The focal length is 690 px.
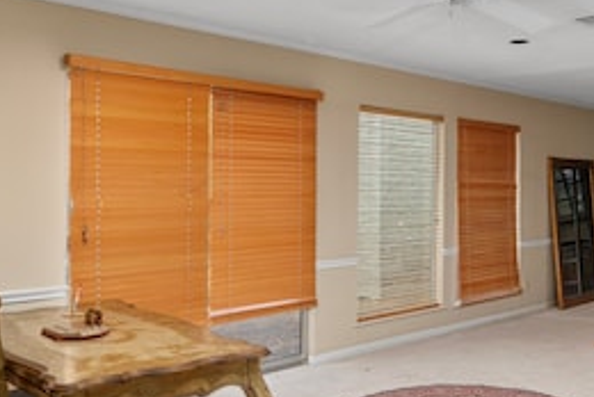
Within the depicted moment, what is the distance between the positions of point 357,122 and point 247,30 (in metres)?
1.18

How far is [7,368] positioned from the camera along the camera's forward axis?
2.57m

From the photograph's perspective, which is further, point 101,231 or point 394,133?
point 394,133

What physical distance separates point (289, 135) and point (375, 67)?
1063 mm

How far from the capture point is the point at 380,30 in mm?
4459

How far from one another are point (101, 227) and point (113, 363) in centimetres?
182

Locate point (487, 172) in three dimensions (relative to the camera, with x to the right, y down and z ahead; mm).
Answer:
(1842, -252, 6417)

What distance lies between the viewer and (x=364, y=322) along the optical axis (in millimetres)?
5456

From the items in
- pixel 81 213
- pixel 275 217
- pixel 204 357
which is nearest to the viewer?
pixel 204 357

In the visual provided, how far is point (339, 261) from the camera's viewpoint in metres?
5.26

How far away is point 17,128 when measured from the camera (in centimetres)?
385

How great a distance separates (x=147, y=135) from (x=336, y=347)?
2.16 meters

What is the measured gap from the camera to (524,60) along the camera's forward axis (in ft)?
17.2

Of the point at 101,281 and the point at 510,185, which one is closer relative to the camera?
the point at 101,281

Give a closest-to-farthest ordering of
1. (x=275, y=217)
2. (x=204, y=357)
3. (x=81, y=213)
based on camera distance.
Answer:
1. (x=204, y=357)
2. (x=81, y=213)
3. (x=275, y=217)

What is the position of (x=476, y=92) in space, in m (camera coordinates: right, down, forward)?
(1.70, -0.99, 6.30)

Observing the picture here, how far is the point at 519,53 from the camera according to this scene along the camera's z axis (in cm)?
500

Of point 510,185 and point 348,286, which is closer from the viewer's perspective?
point 348,286

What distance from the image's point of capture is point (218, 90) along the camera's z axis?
4.56 meters

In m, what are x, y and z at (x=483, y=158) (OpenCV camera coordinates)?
(1.78, -0.38, 6.36)

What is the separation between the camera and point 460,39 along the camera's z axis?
4.64 meters

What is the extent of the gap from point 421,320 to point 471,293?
70 cm

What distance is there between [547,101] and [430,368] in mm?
3633
